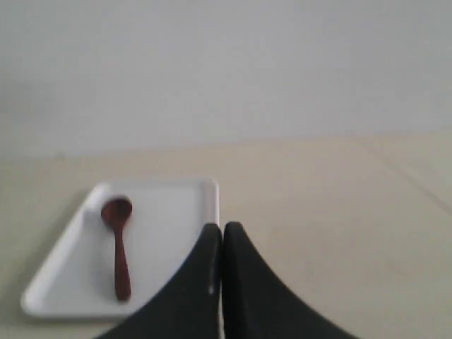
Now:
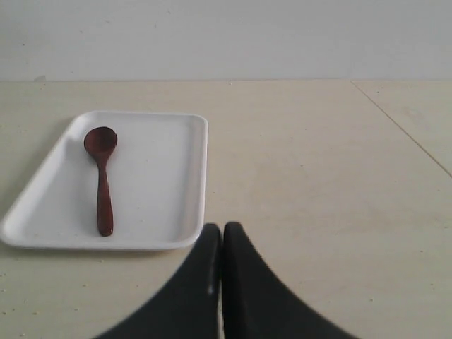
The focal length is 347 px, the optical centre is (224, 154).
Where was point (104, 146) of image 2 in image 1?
[120, 214]
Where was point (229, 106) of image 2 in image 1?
[237, 168]
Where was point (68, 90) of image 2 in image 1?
[86, 163]
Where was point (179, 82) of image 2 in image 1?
[189, 149]
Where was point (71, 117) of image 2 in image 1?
[88, 188]
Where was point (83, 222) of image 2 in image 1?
[102, 290]
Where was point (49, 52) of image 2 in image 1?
[68, 130]
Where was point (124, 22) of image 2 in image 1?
[136, 99]
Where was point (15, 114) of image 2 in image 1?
[36, 189]
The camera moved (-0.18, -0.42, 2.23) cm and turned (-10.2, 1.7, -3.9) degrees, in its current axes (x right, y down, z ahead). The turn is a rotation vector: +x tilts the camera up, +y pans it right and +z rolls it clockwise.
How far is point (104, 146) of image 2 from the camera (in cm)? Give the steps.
In image 1: (120, 214)
Lens distortion: small
With the camera's turn undone = (120, 214) rotated by (10.2, -1.7, 3.9) degrees = (108, 144)
Disparity in x = 108 − 104 = 4 px, too small to triangulate
Depth ≈ 45.4 cm
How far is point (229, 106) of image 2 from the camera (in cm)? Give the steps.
In image 1: (237, 168)
Lens distortion: small
With the camera's turn undone = (237, 168) rotated by (10.2, -1.7, 3.9) degrees = (228, 106)
Disparity in x = 228 − 229 = -1 px, too small to triangulate
Depth ≈ 58.7 cm
